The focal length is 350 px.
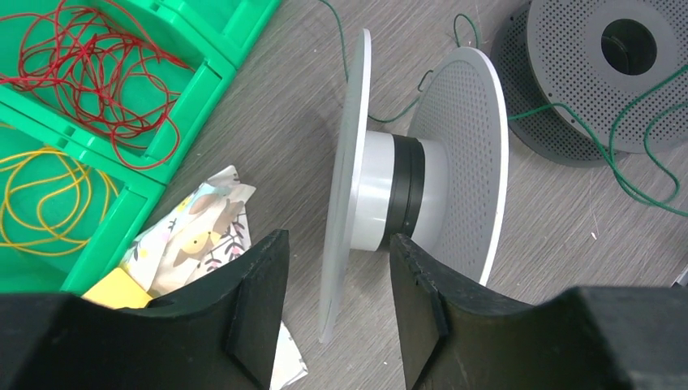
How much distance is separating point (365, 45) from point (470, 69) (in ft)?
0.206

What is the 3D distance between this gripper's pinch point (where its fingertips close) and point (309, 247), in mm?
190

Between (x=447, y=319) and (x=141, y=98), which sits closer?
(x=447, y=319)

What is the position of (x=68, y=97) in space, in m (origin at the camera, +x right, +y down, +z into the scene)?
(-0.251, -0.091, 0.316)

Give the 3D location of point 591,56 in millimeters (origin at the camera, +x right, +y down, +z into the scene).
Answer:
(222, -126, 310)

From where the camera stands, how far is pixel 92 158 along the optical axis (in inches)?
9.90

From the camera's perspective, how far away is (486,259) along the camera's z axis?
0.495ft

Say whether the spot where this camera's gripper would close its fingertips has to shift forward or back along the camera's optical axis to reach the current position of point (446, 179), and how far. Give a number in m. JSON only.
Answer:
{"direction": "forward", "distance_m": 0.048}

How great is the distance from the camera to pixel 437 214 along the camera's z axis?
198 millimetres

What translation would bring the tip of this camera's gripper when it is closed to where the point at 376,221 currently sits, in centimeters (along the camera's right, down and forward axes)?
(2.2, -0.4, 5.7)

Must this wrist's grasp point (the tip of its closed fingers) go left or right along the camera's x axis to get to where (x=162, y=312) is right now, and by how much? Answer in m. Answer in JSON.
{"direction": "left", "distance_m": 0.029}

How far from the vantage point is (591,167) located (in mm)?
371

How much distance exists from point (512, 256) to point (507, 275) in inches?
0.77

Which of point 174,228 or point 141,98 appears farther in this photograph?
point 141,98

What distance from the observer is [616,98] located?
0.307 m

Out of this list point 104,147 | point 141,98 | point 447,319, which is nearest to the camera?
point 447,319

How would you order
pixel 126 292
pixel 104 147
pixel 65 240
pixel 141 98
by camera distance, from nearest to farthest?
pixel 104 147
pixel 126 292
pixel 65 240
pixel 141 98

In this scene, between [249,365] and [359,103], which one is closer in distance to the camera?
[249,365]

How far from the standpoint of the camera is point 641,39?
0.331 metres

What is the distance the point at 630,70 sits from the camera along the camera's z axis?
345 mm

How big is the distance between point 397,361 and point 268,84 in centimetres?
29.6

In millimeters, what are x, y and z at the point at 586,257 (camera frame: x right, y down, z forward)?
(251, 62, 360)

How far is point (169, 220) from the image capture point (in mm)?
285

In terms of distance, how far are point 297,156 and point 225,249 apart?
0.360 feet

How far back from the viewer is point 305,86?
0.351 m

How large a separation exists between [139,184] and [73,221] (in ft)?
0.291

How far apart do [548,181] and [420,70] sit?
177mm
